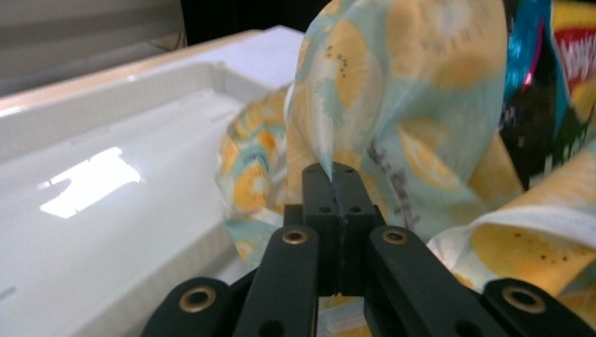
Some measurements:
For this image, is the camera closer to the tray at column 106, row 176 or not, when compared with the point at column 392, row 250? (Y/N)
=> N
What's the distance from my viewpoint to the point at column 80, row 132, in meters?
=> 0.290 meters
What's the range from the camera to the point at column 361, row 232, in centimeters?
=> 7.9 centimeters
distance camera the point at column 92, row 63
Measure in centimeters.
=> 172.0 centimeters
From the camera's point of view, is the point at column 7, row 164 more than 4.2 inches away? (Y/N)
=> Y
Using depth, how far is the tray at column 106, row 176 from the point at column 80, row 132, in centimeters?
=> 7.1 centimeters
